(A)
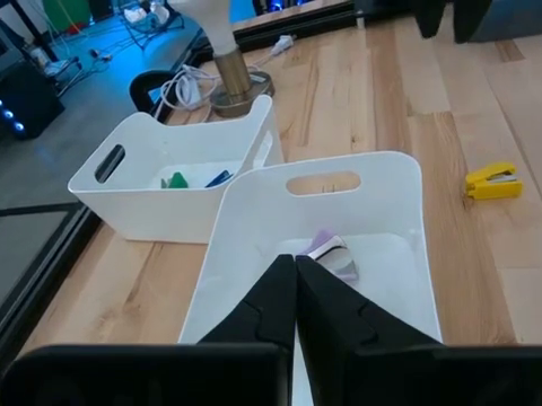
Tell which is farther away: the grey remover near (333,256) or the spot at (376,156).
The grey remover near (333,256)

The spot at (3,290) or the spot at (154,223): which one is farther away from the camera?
The spot at (3,290)

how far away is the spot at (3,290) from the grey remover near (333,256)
Around 199.4 centimeters

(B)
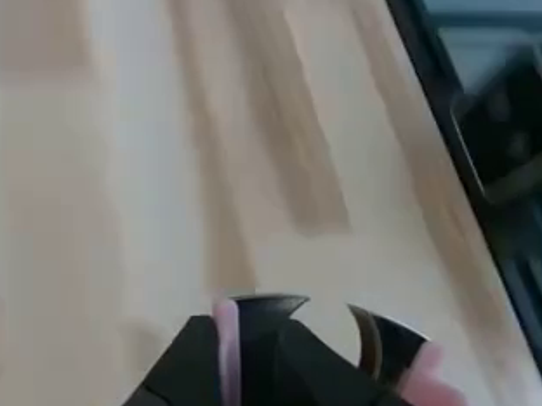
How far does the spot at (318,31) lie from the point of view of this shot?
Around 25.8 centimeters

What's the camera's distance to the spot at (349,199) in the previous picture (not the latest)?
Around 27.8 centimeters

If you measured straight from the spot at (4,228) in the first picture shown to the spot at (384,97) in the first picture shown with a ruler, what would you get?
Around 243.5 centimeters

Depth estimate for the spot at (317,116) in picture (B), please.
Around 23.4 centimeters

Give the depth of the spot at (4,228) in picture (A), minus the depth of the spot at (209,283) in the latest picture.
194.6 centimeters

